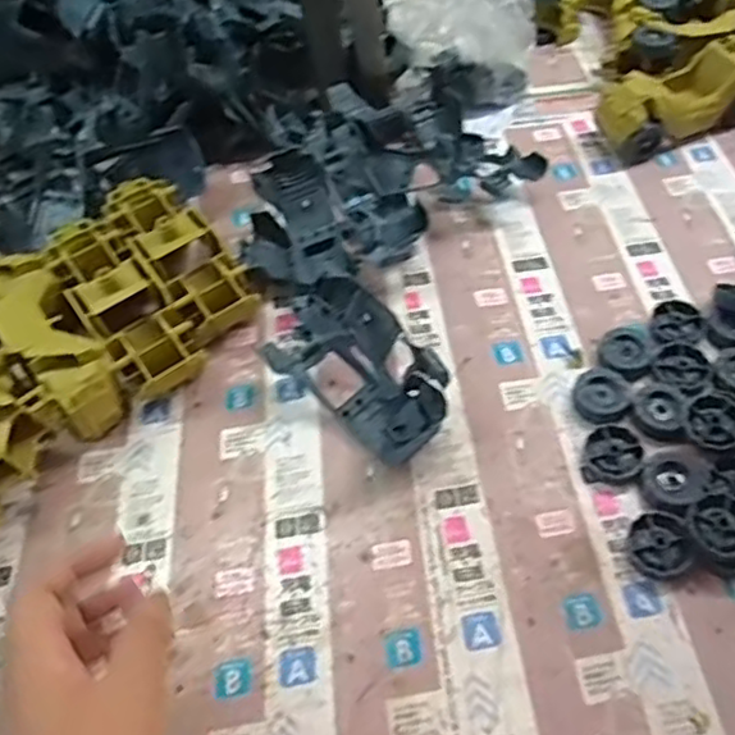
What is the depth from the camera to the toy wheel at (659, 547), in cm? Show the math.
Opposite edges: (624, 547), (694, 547)
Real size across the line of sight ≈ 4.1 cm
Size in the image = 694 − 624 = 70 px
Focal length ≈ 770 px
Depth = focal length × real size / size in the image = 770 × 4.1 / 70 = 45.1 cm
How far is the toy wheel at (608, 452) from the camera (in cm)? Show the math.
Opposite edges: (580, 455), (644, 455)
Real size across the line of sight ≈ 4.1 cm
Size in the image = 644 − 580 = 64 px
Depth = focal length × real size / size in the image = 770 × 4.1 / 64 = 49.3 cm
